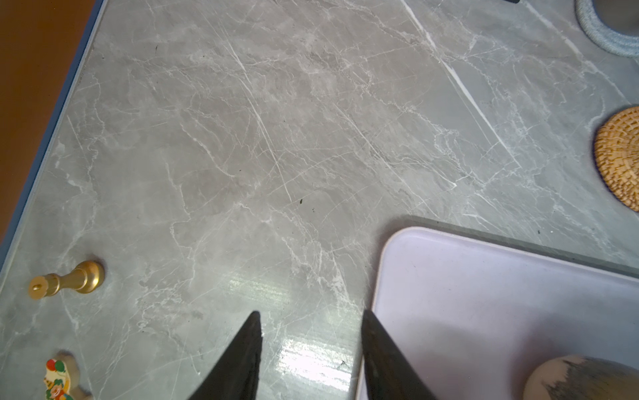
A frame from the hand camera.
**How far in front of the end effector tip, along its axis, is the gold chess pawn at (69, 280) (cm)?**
8.8

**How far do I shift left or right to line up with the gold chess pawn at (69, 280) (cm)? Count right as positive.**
-22.2

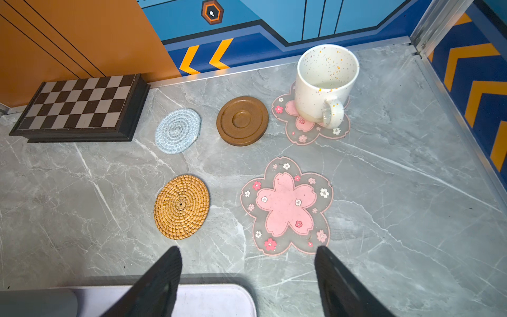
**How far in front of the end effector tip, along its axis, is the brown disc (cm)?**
30.0

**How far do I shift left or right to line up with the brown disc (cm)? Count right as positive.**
-1.5

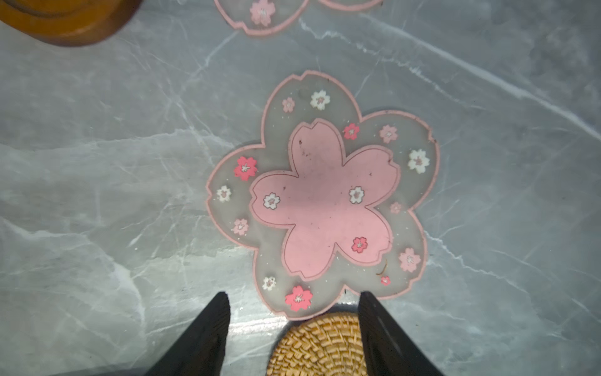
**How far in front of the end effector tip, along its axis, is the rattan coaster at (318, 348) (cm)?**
2.2

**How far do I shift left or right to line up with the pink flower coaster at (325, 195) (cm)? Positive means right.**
2.0

